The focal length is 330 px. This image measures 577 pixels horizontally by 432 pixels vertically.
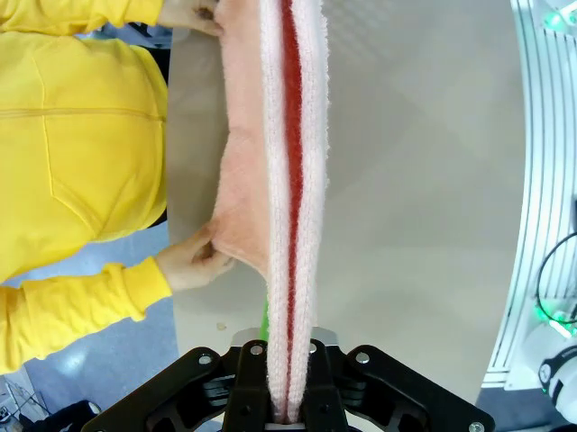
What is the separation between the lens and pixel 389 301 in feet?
1.62

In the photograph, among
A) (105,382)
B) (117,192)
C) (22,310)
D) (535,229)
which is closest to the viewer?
(22,310)

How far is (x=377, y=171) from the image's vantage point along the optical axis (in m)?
0.47

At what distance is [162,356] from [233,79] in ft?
5.82

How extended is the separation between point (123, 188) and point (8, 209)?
0.21m

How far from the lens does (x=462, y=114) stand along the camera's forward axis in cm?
42.2

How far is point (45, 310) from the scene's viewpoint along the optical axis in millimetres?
365

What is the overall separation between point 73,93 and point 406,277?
55.7 centimetres

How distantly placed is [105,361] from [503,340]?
230.4 centimetres

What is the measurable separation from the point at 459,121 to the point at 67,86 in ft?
1.83

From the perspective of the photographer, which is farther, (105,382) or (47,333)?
(105,382)

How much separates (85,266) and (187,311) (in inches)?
64.53

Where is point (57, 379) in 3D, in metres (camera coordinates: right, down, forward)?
(-2.042, 1.405, 2.138)

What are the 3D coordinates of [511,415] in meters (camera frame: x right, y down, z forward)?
(1.432, 1.243, 1.463)

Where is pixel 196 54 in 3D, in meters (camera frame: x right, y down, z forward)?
(-0.159, -0.291, 0.503)

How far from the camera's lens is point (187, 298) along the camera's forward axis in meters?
0.58

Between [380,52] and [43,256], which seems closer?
[43,256]

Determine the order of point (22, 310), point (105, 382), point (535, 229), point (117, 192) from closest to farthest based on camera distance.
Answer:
point (22, 310)
point (117, 192)
point (535, 229)
point (105, 382)

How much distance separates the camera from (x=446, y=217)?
0.45 meters

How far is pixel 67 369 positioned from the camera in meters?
2.06

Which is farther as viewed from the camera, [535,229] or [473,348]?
[535,229]

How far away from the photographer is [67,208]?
14.91 inches

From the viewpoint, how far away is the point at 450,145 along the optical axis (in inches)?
17.10
